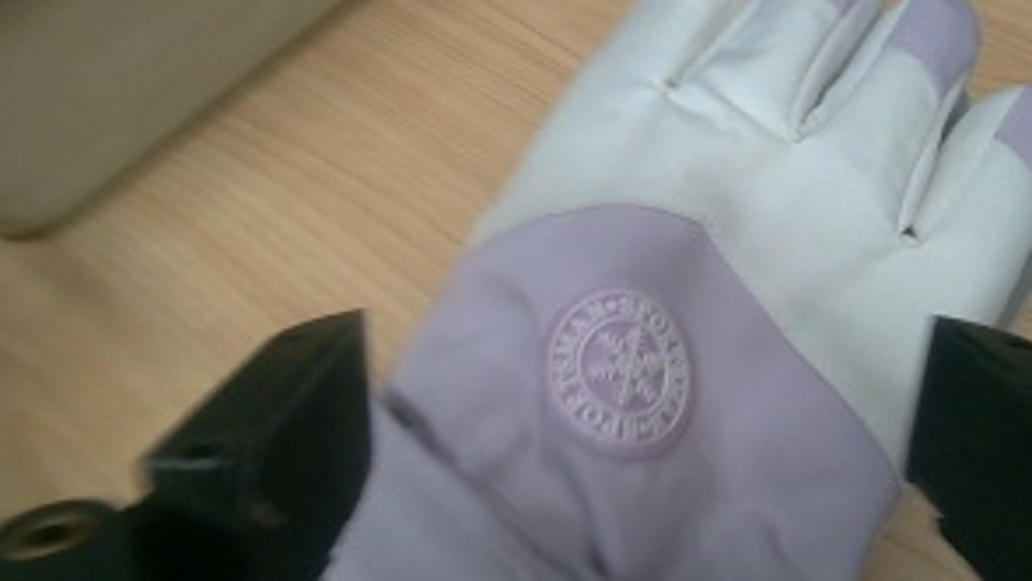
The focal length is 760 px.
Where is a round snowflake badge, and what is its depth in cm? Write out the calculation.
Pixel: (613, 348)
Opposite edges: (619, 292), (619, 453)
Size in the image = 453 - 292 = 161 px
Actual size ~ 2.8 cm
Distance from the camera = focal length * actual size / size in the image = 760 * 2.8 / 161 = 13.2 cm
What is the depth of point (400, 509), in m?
0.121
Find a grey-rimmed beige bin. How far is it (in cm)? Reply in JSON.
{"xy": [43, 29], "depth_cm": 22.4}
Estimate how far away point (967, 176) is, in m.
0.152
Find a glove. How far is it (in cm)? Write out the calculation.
Pixel: (645, 400)
Opposite edges: (458, 274), (882, 519)
Size in the image = sqrt((882 - 458)**2 + (519 - 274)**2) = 490 px
Actual size ~ 8.9 cm
Distance from the camera = focal length * actual size / size in the image = 760 * 8.9 / 490 = 13.8 cm
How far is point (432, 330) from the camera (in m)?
0.151
